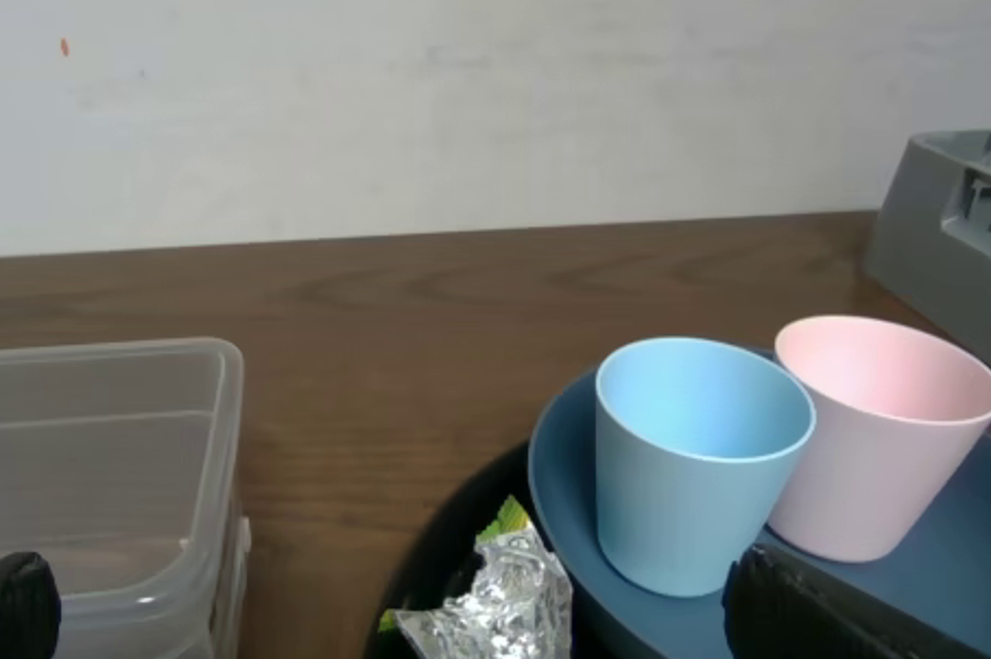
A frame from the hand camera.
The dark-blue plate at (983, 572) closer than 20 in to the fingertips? yes
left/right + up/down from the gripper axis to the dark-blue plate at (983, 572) right by 9.0 in / down by 5.1 in
